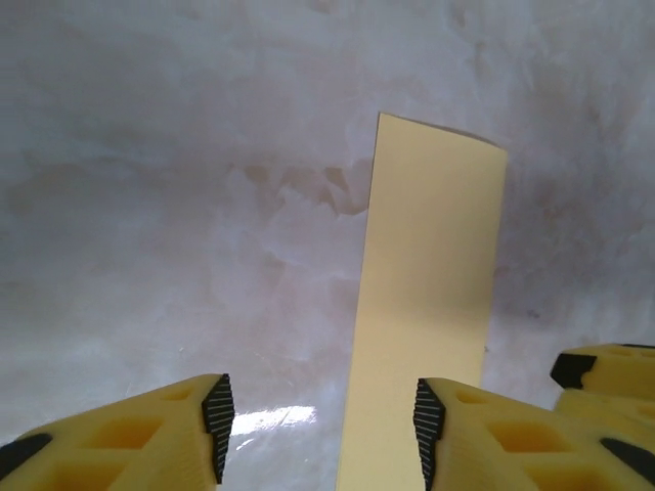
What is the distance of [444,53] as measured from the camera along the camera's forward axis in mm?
206

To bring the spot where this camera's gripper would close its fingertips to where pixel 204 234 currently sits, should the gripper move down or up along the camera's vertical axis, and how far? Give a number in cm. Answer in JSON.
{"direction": "up", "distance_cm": 4.0}

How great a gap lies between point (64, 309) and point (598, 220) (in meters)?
0.34

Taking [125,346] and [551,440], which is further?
[125,346]

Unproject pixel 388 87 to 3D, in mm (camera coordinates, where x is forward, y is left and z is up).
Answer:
(189, -32, 76)

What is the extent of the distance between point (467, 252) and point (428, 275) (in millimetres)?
32

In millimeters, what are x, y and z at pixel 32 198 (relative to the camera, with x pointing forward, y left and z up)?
(121, 88, 15)

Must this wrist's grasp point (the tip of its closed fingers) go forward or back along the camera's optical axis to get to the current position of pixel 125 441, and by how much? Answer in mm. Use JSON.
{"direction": "back", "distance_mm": 21}

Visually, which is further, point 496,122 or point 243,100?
point 496,122

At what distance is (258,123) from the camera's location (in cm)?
15.7

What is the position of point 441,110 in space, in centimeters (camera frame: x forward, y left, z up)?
(20.8, -6.3, 7.2)

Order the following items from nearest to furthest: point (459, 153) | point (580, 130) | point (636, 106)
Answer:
point (459, 153) < point (580, 130) < point (636, 106)

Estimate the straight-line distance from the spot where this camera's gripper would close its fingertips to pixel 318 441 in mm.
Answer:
104

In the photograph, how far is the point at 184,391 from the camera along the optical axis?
3.19 inches

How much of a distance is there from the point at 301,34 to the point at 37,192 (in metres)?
0.11

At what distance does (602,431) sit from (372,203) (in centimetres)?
13.5

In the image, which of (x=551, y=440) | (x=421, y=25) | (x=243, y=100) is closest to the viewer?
(x=551, y=440)

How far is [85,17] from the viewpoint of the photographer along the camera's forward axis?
0.408 ft

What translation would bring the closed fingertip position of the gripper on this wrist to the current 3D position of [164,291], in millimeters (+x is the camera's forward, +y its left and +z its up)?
(49, 56, 19)

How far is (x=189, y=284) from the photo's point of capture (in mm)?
148

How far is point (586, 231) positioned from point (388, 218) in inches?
7.62

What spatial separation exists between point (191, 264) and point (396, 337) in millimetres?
109

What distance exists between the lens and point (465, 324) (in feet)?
0.76

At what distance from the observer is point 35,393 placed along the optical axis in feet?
0.41

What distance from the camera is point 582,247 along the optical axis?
29.5cm

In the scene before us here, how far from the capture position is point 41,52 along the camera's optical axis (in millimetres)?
119
